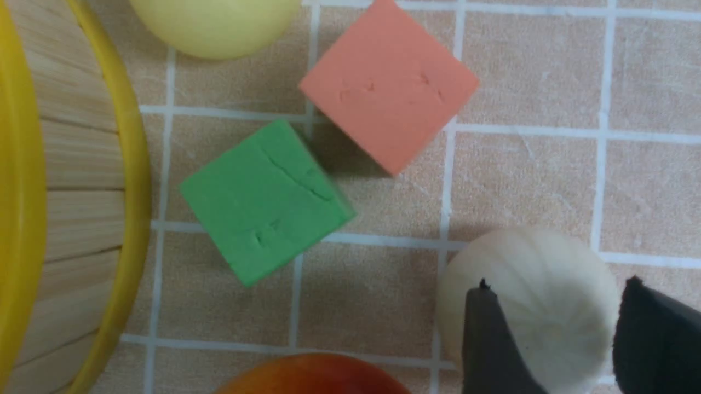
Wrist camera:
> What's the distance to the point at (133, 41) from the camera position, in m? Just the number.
0.175
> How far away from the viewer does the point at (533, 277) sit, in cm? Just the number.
12.8
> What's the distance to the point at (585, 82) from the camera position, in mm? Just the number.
166
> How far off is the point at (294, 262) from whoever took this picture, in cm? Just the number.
17.3
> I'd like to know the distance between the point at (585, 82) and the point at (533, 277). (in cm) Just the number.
7.7
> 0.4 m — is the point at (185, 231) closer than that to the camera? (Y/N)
Y
